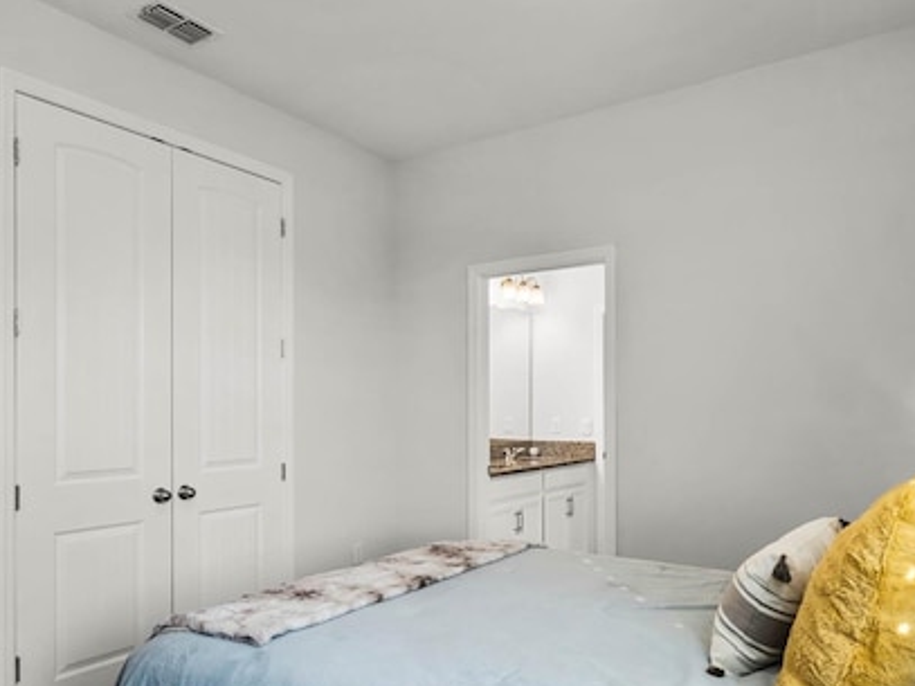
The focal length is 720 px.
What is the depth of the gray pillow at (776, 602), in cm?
153.3
